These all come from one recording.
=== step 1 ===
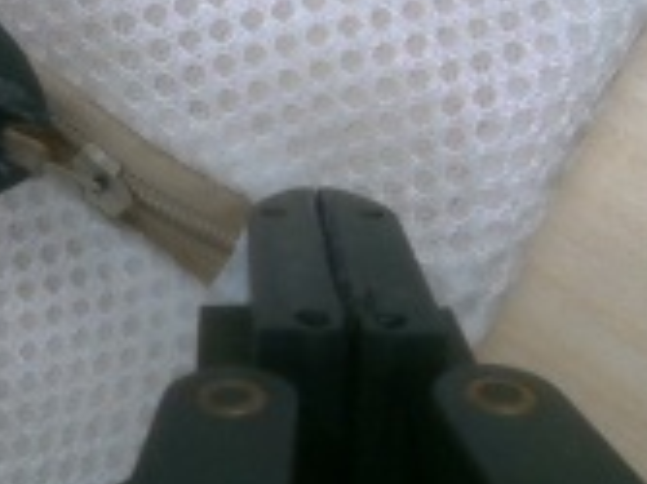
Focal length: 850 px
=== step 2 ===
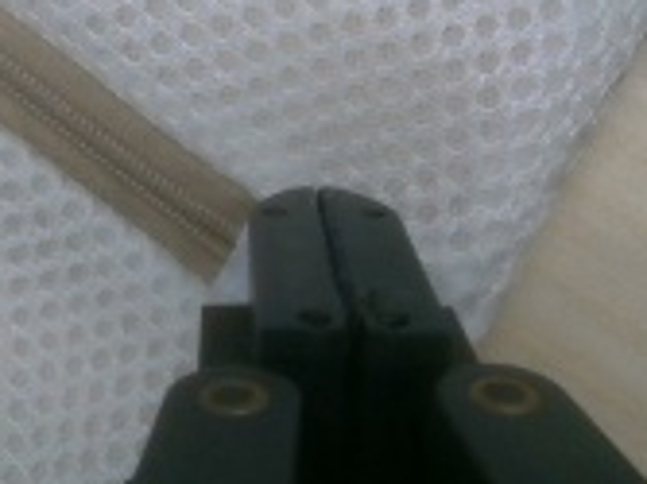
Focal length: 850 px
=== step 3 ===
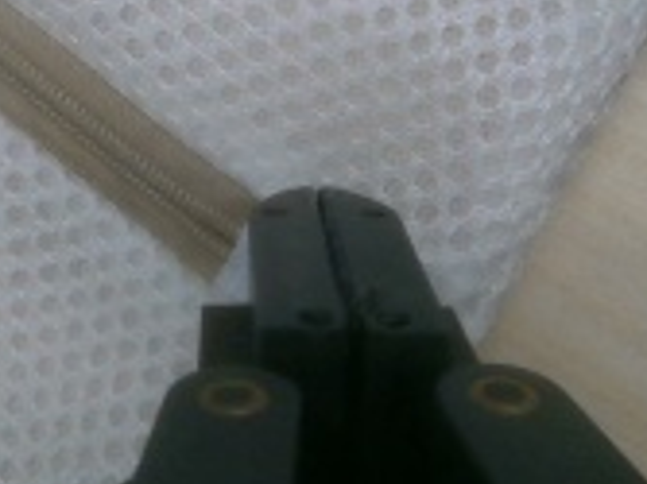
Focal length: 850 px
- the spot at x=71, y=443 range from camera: 102 mm
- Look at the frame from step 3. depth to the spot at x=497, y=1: 109 mm
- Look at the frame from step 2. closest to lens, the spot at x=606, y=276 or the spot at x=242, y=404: the spot at x=242, y=404
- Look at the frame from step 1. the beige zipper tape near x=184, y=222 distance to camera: 111 mm
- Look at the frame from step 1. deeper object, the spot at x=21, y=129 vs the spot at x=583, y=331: the spot at x=583, y=331
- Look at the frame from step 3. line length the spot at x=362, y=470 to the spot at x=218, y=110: 57 mm
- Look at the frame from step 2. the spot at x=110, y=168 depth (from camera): 113 mm
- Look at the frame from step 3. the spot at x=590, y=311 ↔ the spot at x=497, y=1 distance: 41 mm
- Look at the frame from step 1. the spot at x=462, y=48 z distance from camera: 109 mm
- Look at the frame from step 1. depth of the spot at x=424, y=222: 107 mm
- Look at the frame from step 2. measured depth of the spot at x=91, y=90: 113 mm
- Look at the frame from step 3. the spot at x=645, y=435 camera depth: 111 mm
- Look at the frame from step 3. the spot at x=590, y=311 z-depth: 112 mm
